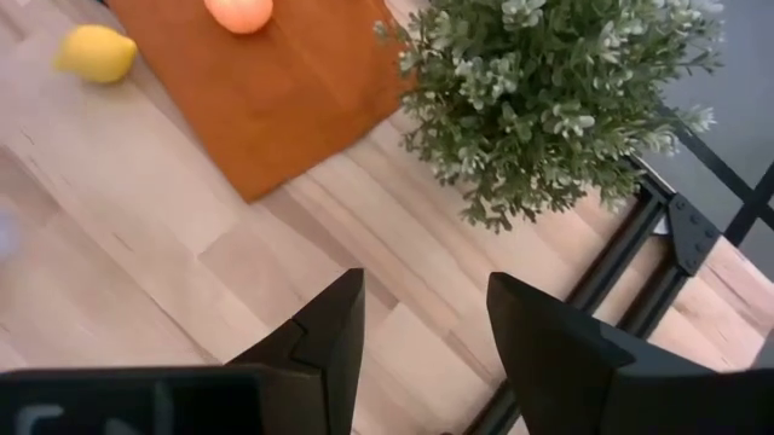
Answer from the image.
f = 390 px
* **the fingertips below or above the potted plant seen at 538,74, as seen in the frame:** below
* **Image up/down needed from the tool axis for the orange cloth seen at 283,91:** up
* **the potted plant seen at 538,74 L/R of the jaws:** right
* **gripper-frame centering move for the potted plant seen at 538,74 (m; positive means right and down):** (0.073, -0.056)
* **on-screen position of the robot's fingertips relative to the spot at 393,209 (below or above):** below
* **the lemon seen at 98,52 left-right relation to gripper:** left
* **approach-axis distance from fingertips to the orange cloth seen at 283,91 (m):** 0.286
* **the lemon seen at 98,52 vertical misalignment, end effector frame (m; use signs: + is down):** -0.073
